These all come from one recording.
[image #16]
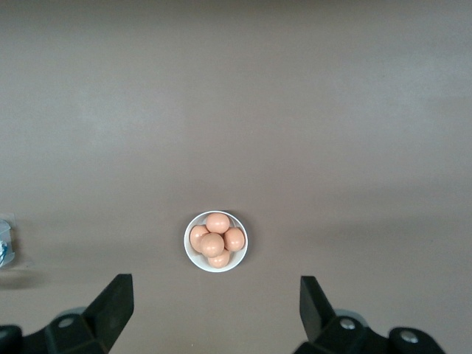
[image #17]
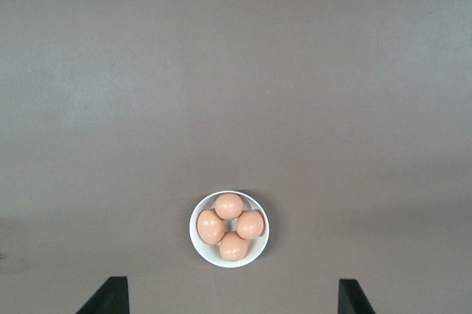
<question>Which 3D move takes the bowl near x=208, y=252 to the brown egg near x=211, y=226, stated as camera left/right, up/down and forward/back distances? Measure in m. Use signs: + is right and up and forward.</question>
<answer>[0.006, 0.042, -0.013]</answer>
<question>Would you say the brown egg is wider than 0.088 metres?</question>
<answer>no</answer>
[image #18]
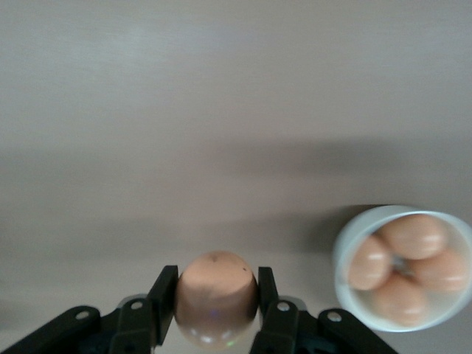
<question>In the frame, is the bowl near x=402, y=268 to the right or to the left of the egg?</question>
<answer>right</answer>
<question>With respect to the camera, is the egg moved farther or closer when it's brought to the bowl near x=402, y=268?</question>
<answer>farther</answer>
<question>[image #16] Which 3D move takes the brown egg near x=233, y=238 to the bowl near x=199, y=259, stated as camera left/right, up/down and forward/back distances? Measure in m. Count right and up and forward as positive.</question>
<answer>[-0.065, -0.046, 0.019]</answer>
